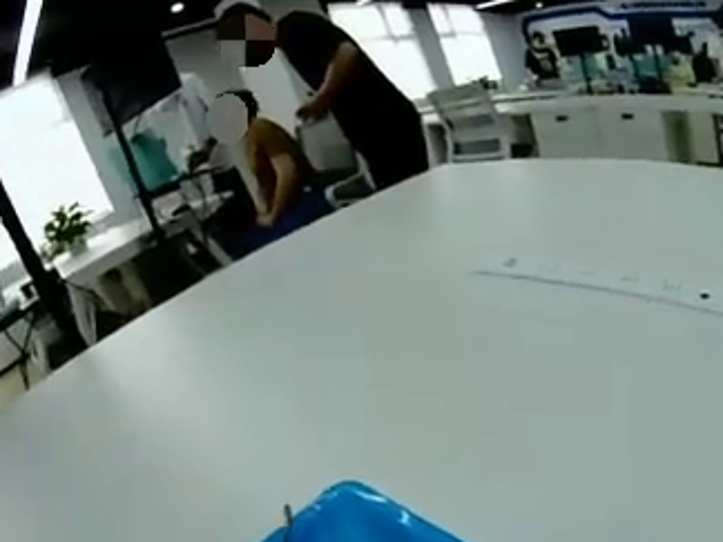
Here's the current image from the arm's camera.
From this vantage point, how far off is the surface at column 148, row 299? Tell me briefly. Approximately 2606 millimeters.
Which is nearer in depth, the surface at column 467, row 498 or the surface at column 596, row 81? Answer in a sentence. Pretty sure it's the surface at column 467, row 498.
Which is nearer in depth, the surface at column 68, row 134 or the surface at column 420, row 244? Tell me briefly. Looks like the surface at column 420, row 244.
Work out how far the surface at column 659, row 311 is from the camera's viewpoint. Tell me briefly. 317 millimeters from the camera.
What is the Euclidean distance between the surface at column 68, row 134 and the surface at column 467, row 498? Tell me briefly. About 4597 millimeters, straight-line.
